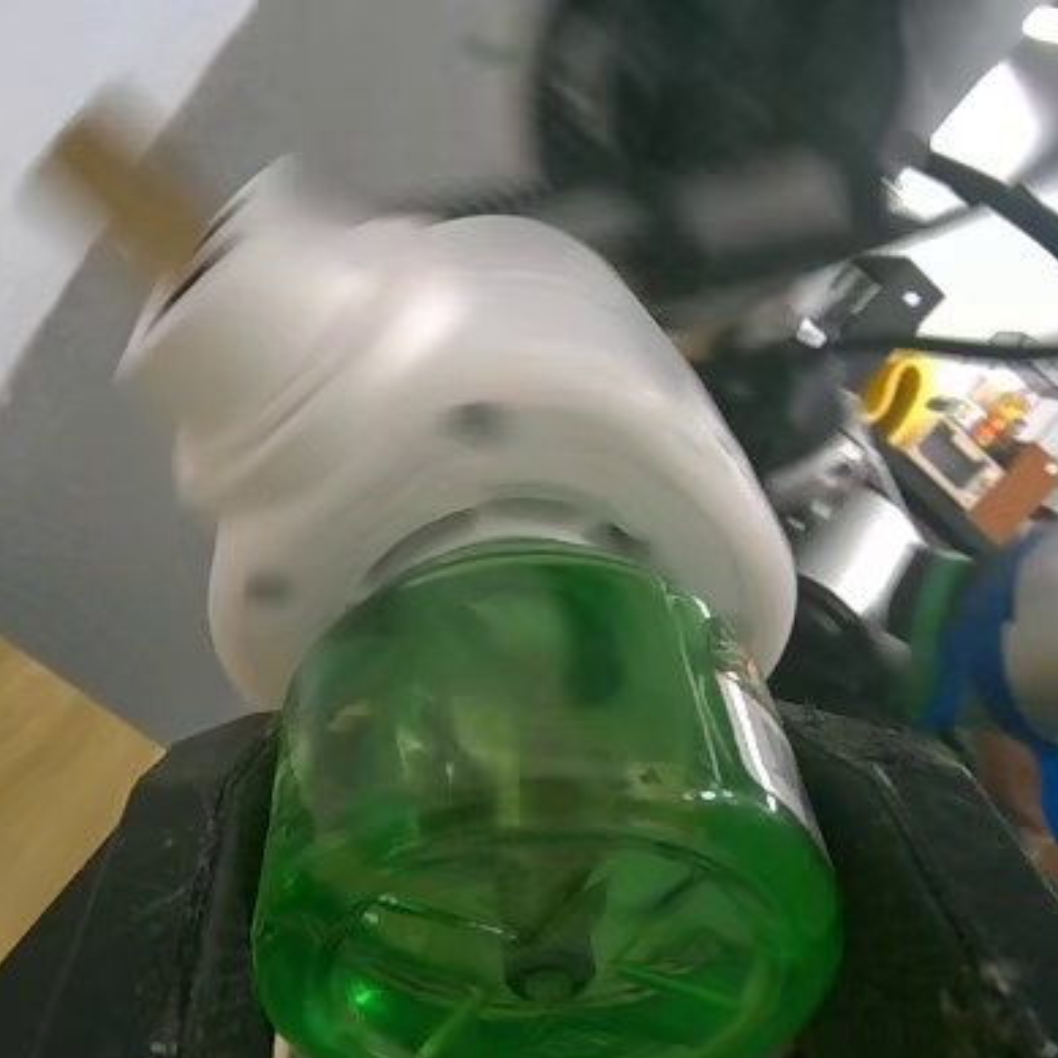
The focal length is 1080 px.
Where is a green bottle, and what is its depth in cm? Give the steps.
Position in the image: (550, 898)
Opposite edges: (270, 832), (817, 832)
Size in the image = 817 − 270 = 547 px
Actual size ≈ 3.7 cm
Depth = focal length × actual size / size in the image = 1080 × 3.7 / 547 = 7.3 cm
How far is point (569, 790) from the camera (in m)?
0.069
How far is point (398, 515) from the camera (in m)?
0.095
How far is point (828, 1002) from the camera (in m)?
0.079
